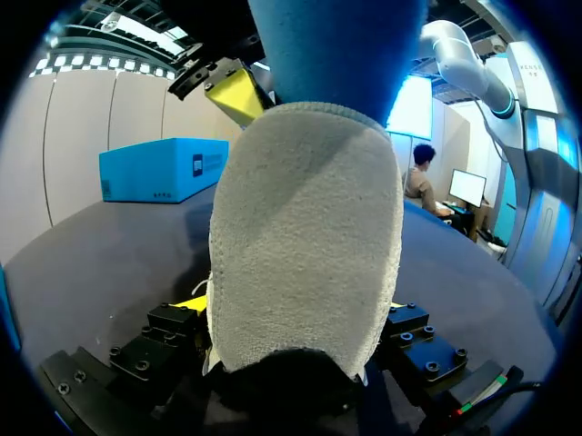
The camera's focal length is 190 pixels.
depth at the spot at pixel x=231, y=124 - 229.7 cm
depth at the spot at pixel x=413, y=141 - 151.2 cm
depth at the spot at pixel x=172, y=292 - 13.6 cm
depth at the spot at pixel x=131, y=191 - 34.6 cm
